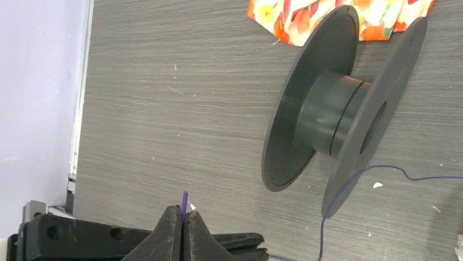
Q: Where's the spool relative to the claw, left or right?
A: right
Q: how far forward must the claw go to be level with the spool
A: about 16.0 centimetres
